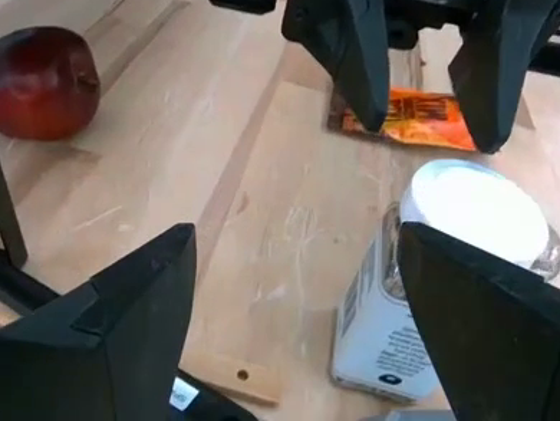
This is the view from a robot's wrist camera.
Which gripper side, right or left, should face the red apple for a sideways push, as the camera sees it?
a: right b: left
b
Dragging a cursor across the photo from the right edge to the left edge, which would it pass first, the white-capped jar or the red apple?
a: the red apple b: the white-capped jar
b
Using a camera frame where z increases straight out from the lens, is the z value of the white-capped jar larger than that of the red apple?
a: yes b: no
b
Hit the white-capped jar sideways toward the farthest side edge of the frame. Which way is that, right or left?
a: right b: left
b
